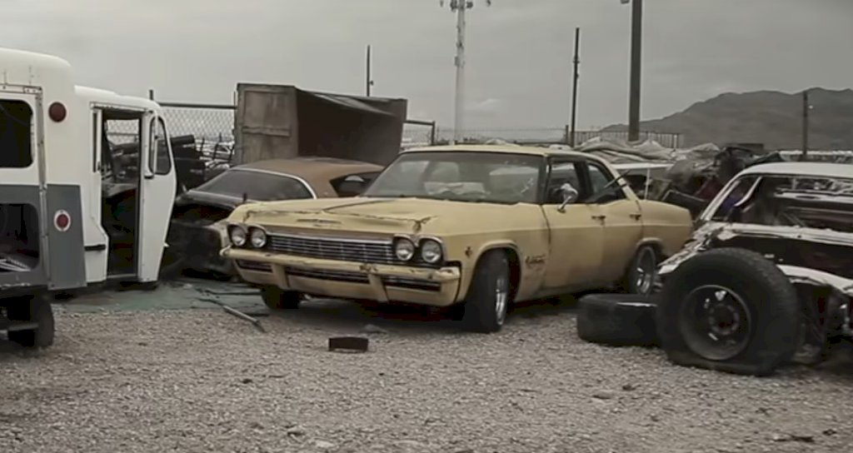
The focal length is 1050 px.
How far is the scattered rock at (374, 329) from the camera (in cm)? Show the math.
Edges: (361, 330), (388, 331)
Actual size ≈ 20.4 cm
Size in pixels = √((388 − 361)² + (331 − 330)²) = 27 px
Distance from the camera = focal length × actual size ÷ size in pixels = 1050 × 20.4 ÷ 27 = 793.3 cm
